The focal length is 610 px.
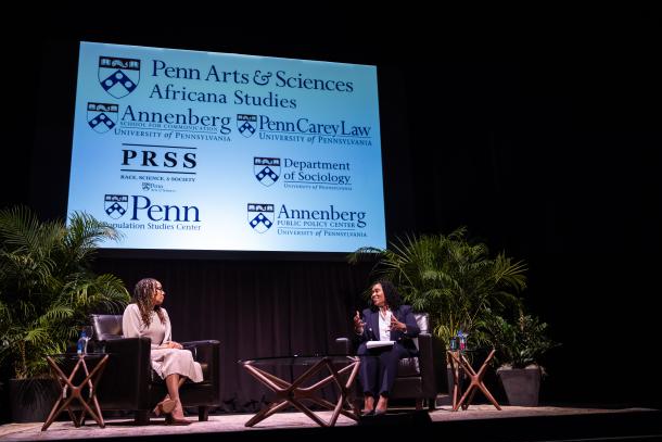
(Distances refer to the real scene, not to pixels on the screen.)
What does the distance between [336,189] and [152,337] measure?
232cm

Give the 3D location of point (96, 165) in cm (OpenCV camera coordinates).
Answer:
(-211, -50, 539)

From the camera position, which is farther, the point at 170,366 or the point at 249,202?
the point at 249,202

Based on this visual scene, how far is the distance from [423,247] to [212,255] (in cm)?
193

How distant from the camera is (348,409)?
4946mm

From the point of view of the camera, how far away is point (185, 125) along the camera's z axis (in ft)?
18.6

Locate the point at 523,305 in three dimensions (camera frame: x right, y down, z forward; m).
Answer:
(1.88, 0.82, 5.95)

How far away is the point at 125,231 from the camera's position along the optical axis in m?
5.33

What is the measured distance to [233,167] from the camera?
5679 mm

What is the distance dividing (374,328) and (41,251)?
8.86 ft

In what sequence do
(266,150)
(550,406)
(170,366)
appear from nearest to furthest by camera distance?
(170,366), (550,406), (266,150)

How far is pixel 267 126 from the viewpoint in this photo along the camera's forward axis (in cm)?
586

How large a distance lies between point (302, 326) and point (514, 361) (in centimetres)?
195

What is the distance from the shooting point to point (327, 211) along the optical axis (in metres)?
5.78

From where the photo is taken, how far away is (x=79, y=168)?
17.6 feet

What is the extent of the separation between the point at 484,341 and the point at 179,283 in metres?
2.79

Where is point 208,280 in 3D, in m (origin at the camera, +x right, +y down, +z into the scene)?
(-1.14, 0.56, 5.66)

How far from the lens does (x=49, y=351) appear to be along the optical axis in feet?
15.4

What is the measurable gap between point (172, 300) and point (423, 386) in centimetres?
241

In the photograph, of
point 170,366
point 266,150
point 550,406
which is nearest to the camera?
point 170,366

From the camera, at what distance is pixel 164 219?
5.42 m

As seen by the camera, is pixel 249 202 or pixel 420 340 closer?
pixel 420 340
